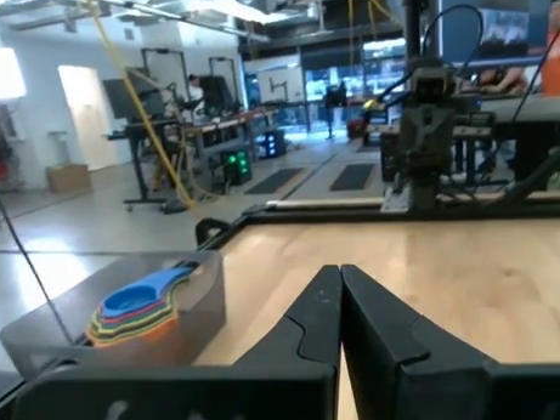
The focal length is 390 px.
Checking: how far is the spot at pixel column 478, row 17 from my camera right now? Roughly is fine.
roughly 41 inches
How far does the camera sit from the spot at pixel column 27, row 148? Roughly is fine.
roughly 222 inches
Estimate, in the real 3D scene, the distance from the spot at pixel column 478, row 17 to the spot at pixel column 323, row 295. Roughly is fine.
roughly 48 inches
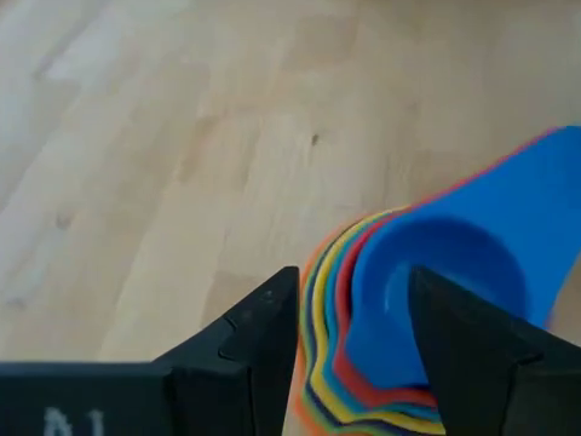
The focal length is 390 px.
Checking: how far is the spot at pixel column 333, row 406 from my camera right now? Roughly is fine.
roughly 4 inches
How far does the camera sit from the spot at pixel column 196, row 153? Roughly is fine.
roughly 10 inches
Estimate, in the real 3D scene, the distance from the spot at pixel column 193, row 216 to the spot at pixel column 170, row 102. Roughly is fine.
roughly 4 inches
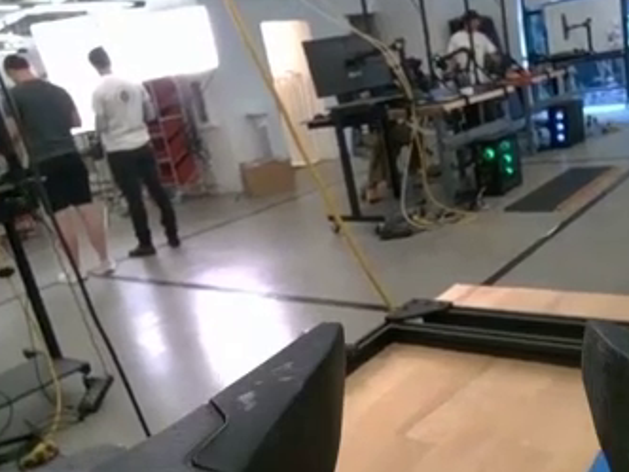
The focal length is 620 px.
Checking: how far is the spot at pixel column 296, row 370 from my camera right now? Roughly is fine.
roughly 3 inches
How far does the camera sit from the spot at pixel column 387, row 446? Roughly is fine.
roughly 20 inches
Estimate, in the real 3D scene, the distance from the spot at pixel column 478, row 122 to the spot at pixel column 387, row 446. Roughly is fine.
roughly 199 inches
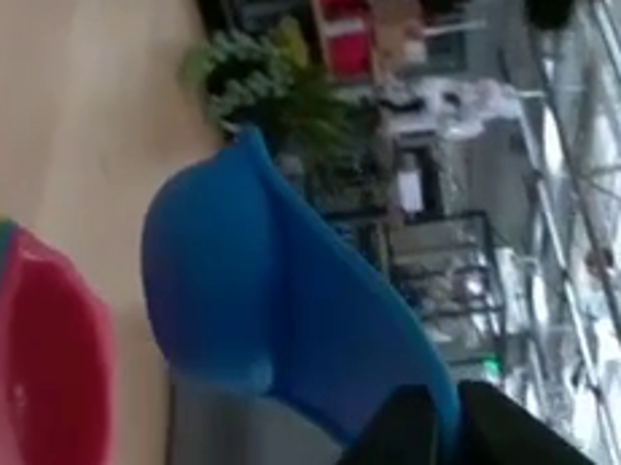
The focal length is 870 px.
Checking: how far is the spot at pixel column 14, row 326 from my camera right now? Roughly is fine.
roughly 8 inches
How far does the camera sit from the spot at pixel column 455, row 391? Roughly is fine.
roughly 4 inches
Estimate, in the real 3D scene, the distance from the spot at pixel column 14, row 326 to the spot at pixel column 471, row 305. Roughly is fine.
roughly 194 inches
